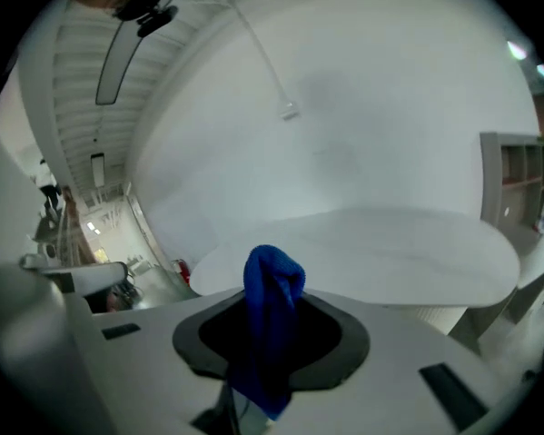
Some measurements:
- lens-to-point <272, 103> distance (m): 0.541
- nearer item, point <301, 139> vs point <238, 196>: point <301, 139>
- sensor-to-point <330, 163> distance (m): 0.561
